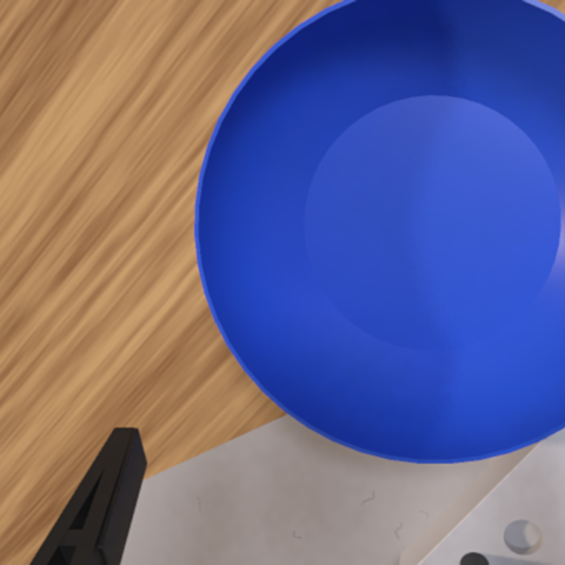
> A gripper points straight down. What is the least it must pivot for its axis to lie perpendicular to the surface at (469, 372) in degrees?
approx. 41°
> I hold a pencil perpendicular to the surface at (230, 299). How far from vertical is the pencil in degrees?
approx. 78°
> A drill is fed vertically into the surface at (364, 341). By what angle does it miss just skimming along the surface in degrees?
approx. 54°
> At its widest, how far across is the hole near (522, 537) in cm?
approx. 1.2 cm
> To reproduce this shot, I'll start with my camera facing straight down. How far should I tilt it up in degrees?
approx. 18°
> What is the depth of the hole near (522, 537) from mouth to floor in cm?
approx. 0.4 cm
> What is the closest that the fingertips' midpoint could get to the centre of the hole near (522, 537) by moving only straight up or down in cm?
approx. 7.1 cm
